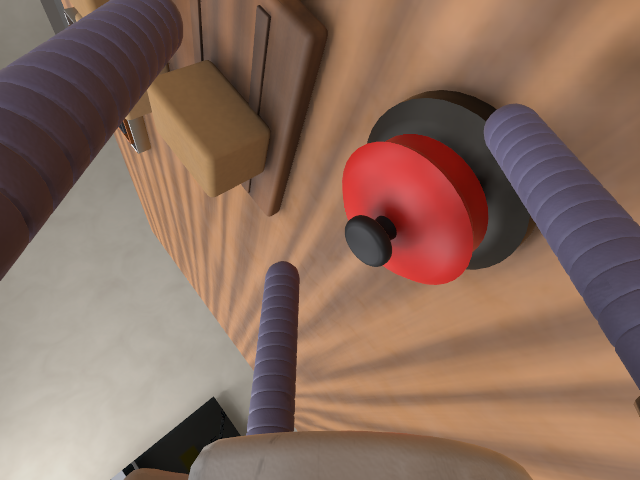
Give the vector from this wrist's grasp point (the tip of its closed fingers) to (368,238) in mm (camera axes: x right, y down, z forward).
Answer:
(23, 31, 31)

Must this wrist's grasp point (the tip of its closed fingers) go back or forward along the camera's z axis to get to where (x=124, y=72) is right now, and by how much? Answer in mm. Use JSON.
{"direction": "back", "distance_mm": 69}

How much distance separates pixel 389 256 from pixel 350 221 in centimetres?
2.5

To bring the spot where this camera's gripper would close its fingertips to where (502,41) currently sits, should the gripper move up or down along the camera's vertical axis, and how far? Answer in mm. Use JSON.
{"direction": "up", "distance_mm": 50}

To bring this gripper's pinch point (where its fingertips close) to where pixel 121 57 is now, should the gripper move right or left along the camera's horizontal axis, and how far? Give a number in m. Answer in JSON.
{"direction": "left", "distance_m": 0.038}

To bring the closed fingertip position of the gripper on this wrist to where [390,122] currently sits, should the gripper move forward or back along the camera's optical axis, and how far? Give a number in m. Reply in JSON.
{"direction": "forward", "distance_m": 0.055}

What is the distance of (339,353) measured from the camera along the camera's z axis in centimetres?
50.3

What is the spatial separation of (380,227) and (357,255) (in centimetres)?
2.4

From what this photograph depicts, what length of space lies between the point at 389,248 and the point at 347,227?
0.93 inches

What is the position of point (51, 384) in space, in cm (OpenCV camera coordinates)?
(-291.3, 156.8, 388.5)

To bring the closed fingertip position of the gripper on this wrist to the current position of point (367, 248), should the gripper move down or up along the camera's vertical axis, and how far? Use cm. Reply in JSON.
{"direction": "down", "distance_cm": 3.6}

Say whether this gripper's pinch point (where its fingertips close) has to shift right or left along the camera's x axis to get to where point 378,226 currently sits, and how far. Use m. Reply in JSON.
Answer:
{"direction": "right", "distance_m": 0.027}

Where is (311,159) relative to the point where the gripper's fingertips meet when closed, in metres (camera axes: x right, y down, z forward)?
(-0.007, -0.036, 0.163)

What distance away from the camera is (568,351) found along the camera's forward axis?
0.204 m

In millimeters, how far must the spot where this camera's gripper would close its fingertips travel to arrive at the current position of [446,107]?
72

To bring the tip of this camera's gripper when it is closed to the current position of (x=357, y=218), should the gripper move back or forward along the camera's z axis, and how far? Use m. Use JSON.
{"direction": "forward", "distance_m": 0.034}

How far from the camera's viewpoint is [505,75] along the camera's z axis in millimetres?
153

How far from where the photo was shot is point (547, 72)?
5.56 inches

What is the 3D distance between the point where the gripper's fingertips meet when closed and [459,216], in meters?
0.066

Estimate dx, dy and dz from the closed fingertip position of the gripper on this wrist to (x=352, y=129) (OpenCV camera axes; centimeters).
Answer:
(2.2, -4.3, 10.6)
